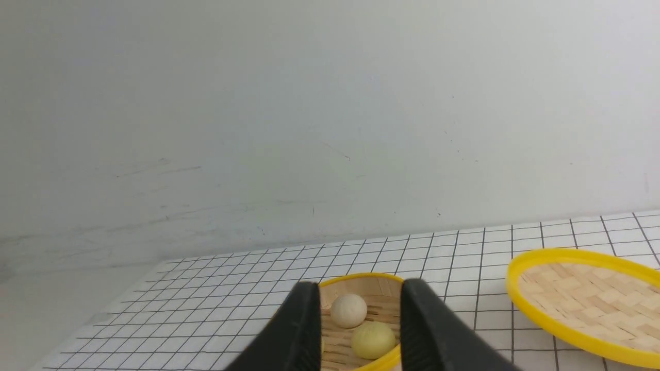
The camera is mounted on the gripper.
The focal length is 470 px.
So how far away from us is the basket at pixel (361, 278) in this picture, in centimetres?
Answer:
70.9 cm
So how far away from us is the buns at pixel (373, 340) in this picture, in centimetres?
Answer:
57.7 cm
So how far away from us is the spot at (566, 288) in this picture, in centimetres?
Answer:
59.2 cm
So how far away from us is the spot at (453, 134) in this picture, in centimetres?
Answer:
82.8 cm
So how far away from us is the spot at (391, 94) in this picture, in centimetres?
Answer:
83.2 cm
